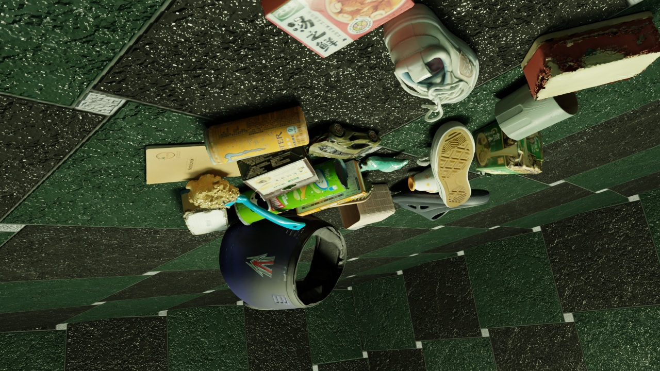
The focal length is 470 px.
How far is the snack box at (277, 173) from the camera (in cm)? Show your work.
Opposite edges: (243, 182), (308, 159)
Real size: about 12.3 cm
Size in pixels = sqrt((308 - 243)^2 + (182 - 159)^2) = 69 px
Depth = focal length * real size / size in pixels = 470 * 12.3 / 69 = 83.8 cm
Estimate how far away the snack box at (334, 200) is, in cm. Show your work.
Opposite edges: (296, 209), (365, 184)
Real size: about 15.4 cm
Size in pixels = sqrt((365 - 296)^2 + (209 - 184)^2) = 73 px
Depth = focal length * real size / size in pixels = 470 * 15.4 / 73 = 99.2 cm
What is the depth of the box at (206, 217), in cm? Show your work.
Opposite edges: (183, 215), (227, 216)
Real size: about 9.4 cm
Size in pixels = sqrt((227 - 183)^2 + (216 - 215)^2) = 44 px
Depth = focal length * real size / size in pixels = 470 * 9.4 / 44 = 100.4 cm
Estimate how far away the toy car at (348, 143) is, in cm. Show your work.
Opposite edges: (314, 138), (378, 145)
Real size: about 11.3 cm
Size in pixels = sqrt((378 - 314)^2 + (145 - 138)^2) = 64 px
Depth = focal length * real size / size in pixels = 470 * 11.3 / 64 = 83.0 cm
